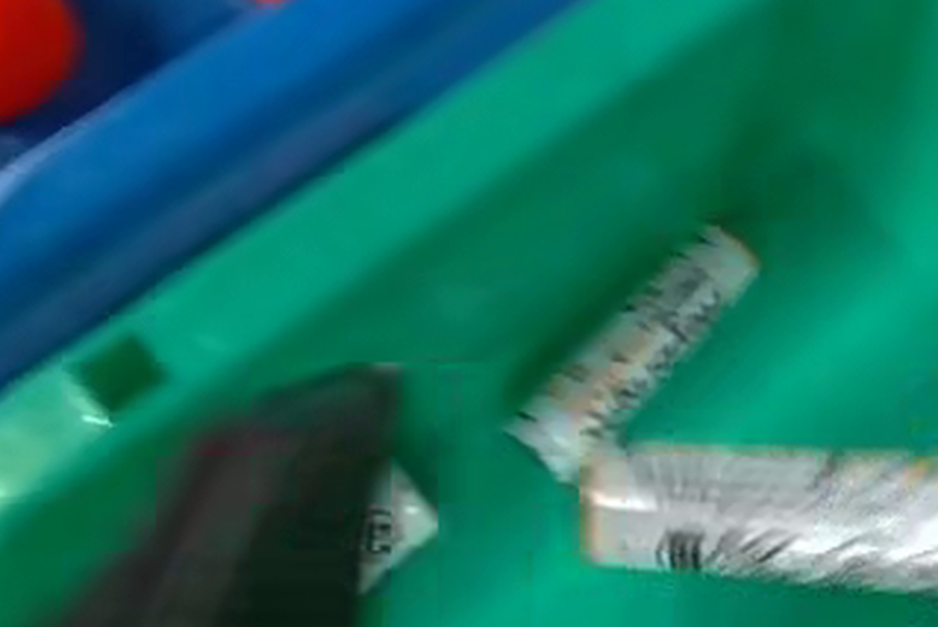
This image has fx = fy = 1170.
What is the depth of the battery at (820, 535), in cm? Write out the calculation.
True size ≈ 1.8 cm
Edges: (818, 582), (825, 453)
Apparent size = √((825 - 818)² + (582 - 453)²) = 129 px
Distance = focal length · true size / apparent size = 1170 · 1.8 / 129 = 16.3 cm
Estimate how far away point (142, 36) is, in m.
0.20
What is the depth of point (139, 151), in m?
0.13
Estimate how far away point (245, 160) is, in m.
0.14
